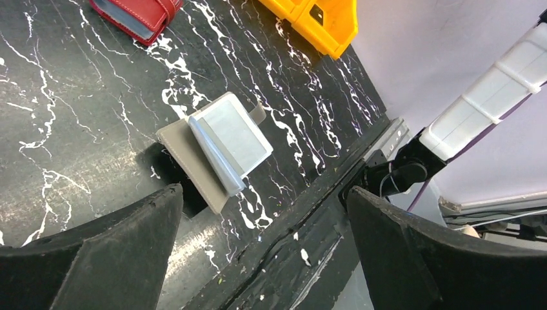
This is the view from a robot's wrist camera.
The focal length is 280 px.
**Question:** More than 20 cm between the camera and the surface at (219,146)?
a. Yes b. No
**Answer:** a

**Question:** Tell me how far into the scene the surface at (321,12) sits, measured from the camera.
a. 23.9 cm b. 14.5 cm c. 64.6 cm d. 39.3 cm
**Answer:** c

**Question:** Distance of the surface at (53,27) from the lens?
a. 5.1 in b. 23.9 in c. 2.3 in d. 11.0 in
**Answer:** d

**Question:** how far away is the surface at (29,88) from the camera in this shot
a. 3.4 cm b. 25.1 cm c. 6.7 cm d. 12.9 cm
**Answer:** b

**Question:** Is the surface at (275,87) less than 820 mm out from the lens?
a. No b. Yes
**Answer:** b

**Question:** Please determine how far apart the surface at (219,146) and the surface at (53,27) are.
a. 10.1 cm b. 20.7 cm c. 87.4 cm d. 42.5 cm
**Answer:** b

